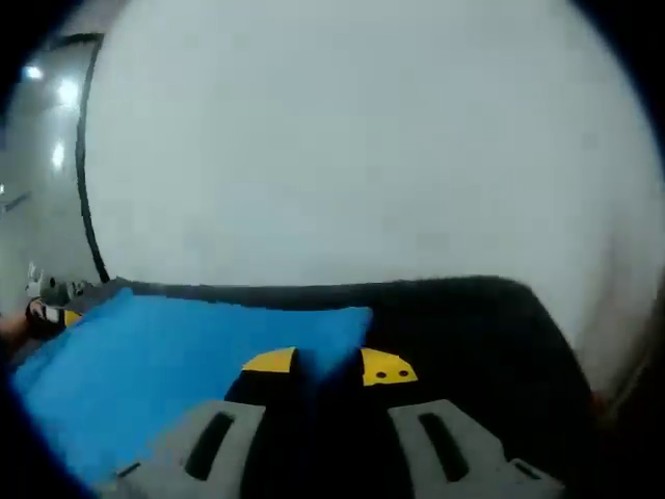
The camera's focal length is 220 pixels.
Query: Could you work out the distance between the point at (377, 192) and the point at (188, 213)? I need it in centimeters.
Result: Roughly 26.4 cm.
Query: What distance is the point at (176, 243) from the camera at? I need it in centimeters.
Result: I'd estimate 30.8 cm.
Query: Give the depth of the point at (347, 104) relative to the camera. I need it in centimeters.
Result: Somewhere near 16.2 cm.
